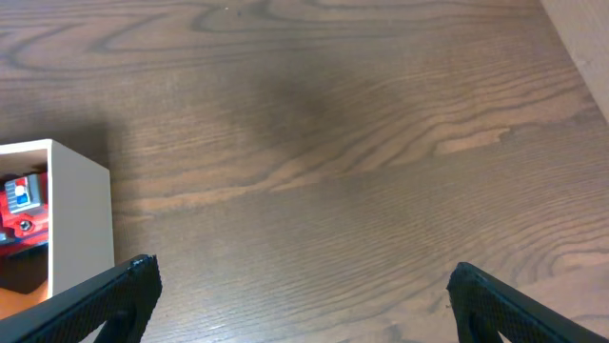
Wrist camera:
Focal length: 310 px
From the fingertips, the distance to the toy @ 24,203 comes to 11.8 inches.
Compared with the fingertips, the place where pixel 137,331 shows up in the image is lower.
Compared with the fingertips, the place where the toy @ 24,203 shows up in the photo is higher.
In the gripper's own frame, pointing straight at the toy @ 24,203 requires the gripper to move down.
